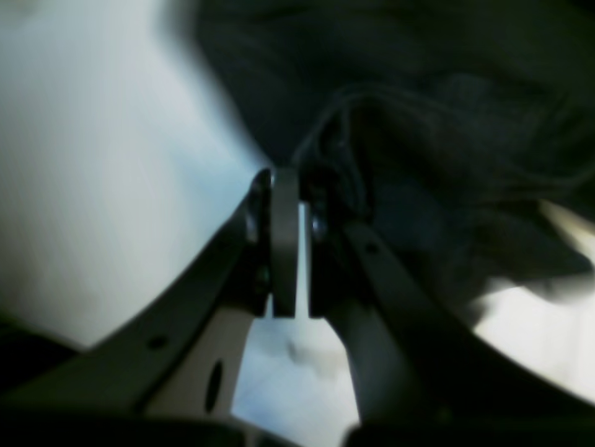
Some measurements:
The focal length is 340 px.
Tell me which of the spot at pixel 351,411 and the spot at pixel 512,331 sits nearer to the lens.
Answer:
spot at pixel 512,331
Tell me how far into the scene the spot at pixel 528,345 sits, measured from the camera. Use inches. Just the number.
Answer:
7.9
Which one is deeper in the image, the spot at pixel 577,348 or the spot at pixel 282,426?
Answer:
spot at pixel 282,426
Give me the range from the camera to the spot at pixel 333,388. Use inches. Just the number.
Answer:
10.4
